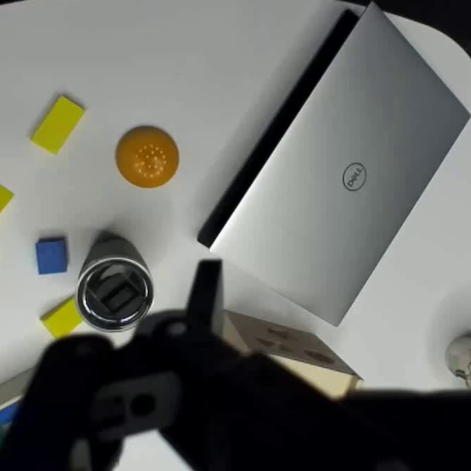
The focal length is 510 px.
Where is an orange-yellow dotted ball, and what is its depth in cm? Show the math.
Location: (145, 149)
Opposite edges: (116, 157), (178, 157)
Size in the image = 178 − 116 = 62 px
Physical size ≈ 6.9 cm
Depth = focal length × physical size ÷ size in the image = 510 × 6.9 ÷ 62 = 56.8 cm
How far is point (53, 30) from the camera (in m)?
0.549
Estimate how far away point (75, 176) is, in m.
0.580
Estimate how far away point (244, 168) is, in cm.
63.8
